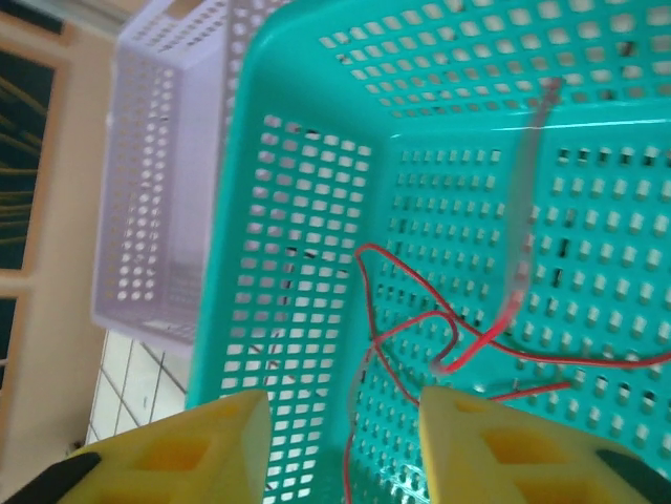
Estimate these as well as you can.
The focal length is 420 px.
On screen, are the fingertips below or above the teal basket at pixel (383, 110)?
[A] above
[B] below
B
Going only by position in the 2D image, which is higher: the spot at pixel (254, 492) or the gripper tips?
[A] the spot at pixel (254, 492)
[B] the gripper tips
B
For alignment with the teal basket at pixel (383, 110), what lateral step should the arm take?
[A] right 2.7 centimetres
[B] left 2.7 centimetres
A
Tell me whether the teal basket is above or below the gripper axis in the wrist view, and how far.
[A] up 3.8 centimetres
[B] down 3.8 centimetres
A
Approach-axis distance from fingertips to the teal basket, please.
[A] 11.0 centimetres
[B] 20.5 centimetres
B
